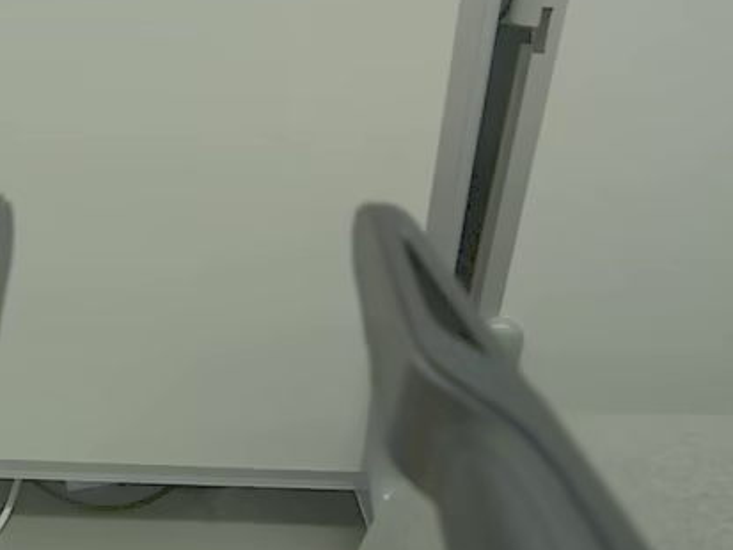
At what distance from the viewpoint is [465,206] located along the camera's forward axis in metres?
0.708

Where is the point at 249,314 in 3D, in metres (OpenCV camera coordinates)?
(-0.098, 0.033, 0.716)

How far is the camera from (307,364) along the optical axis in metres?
0.747

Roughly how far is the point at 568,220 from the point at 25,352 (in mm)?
452

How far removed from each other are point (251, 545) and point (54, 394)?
0.233 m

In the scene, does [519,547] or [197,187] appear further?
[197,187]

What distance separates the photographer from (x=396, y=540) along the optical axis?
43.4 centimetres

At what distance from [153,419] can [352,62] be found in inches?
13.74

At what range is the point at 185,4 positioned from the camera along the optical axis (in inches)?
23.26

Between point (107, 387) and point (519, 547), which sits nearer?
point (519, 547)

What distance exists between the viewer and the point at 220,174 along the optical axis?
0.655 meters

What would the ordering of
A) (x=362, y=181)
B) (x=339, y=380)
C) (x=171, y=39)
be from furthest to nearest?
(x=339, y=380) → (x=362, y=181) → (x=171, y=39)

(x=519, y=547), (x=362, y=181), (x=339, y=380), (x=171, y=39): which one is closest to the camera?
(x=519, y=547)

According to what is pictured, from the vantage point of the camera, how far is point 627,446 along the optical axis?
444mm

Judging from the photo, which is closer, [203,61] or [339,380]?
[203,61]

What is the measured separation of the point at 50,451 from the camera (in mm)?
745

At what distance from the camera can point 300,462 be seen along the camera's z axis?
79.4 centimetres

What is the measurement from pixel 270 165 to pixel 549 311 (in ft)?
0.873

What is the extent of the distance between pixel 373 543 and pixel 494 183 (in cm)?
32.7

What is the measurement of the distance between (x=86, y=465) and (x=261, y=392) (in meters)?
0.172

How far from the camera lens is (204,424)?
0.759m

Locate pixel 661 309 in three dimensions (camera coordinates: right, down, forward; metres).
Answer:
(0.235, 0.026, 0.777)

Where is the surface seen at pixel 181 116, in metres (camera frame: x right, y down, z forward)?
(-0.137, -0.117, 0.628)
